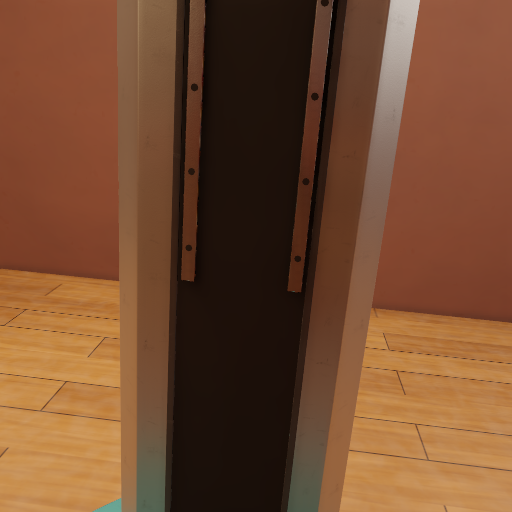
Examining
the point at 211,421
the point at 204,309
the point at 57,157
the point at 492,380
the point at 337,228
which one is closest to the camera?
the point at 337,228

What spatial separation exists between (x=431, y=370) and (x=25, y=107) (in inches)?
66.91

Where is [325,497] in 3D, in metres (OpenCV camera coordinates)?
(0.065, 0.224, 0.448)

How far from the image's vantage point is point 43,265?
6.529 feet

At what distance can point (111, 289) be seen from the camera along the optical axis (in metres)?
1.89

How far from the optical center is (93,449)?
3.374 ft

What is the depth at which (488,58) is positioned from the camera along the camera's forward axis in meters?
1.61

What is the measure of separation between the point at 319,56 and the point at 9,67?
5.950 ft

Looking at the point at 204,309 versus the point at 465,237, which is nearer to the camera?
the point at 204,309

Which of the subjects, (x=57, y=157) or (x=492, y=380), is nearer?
(x=492, y=380)

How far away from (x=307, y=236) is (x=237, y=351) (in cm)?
11.6

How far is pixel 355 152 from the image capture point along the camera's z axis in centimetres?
35.2

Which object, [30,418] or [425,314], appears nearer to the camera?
[30,418]

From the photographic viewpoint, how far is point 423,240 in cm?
181.0

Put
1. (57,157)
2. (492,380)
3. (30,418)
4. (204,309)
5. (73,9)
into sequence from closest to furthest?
(204,309), (30,418), (492,380), (73,9), (57,157)

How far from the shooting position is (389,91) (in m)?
0.35

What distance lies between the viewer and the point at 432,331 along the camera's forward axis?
173.6 cm

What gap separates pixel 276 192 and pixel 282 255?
0.164 feet

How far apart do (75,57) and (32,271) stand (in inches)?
34.18

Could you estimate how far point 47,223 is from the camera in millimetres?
1935

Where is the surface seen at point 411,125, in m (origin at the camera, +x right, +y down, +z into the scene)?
(0.547, -0.459, 1.698)

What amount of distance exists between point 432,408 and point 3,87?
71.60 inches

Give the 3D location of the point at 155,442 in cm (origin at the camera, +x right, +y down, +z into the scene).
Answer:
(-9.2, 17.1, 44.2)
